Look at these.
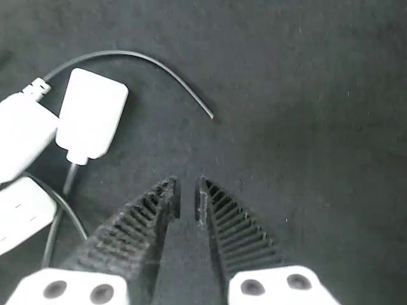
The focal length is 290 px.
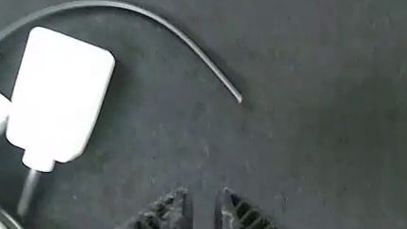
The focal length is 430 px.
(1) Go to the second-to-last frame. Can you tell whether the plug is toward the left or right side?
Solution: left
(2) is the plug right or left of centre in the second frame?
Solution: left
